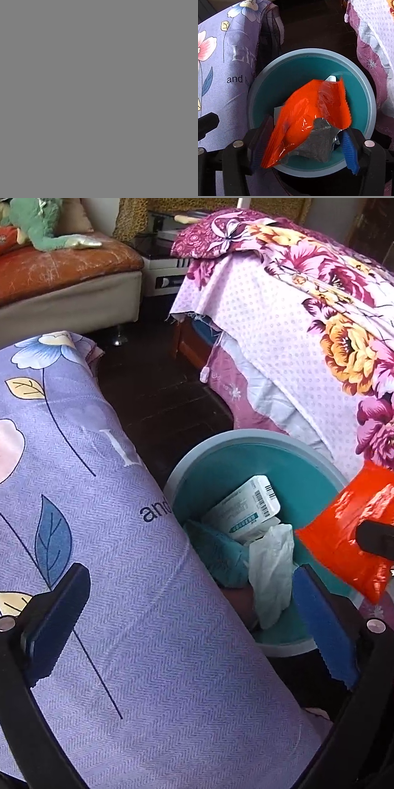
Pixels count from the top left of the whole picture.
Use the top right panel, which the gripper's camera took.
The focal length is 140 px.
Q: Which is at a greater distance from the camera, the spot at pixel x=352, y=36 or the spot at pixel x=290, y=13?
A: the spot at pixel x=290, y=13
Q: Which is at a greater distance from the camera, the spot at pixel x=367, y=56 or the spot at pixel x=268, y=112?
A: the spot at pixel x=367, y=56
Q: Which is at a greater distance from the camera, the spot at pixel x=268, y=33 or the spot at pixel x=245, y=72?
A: the spot at pixel x=268, y=33
